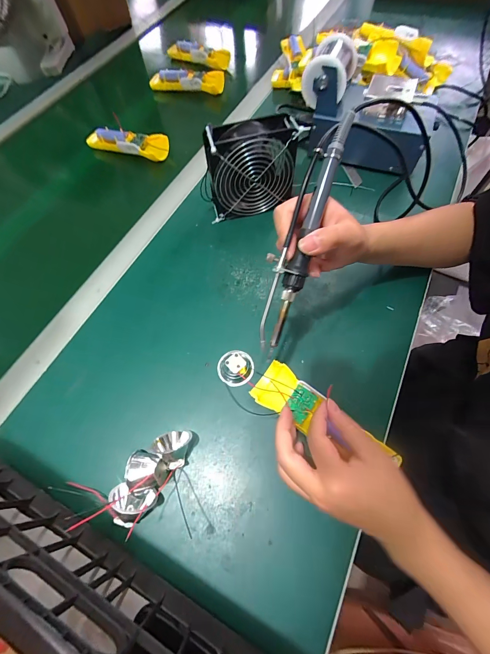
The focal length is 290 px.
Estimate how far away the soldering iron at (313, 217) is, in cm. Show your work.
Edges: (346, 113), (270, 347)
Actual span across the line of sight ~ 21.3 cm
Span in the image = sqrt((346 - 270)**2 + (347 - 113)**2) = 246 px
Depth = focal length * actual span / span in the image = 290 * 21.3 / 246 = 25.1 cm
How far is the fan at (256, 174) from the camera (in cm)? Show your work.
Edges: (257, 117), (257, 215)
Actual span across the line of sight ~ 14.3 cm
Span in the image = 215 - 117 = 98 px
Depth = focal length * actual span / span in the image = 290 * 14.3 / 98 = 42.3 cm
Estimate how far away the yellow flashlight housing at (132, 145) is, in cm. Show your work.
Edges: (85, 140), (169, 149)
Actual span across the line of sight ~ 16.1 cm
Span in the image = sqrt((169 - 85)**2 + (149 - 140)**2) = 84 px
Depth = focal length * actual span / span in the image = 290 * 16.1 / 84 = 55.6 cm
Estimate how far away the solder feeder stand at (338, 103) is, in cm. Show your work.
Edges: (302, 78), (430, 135)
Actual span across the line of sight ~ 22.4 cm
Span in the image = sqrt((430 - 302)**2 + (135 - 78)**2) = 140 px
Depth = focal length * actual span / span in the image = 290 * 22.4 / 140 = 46.4 cm
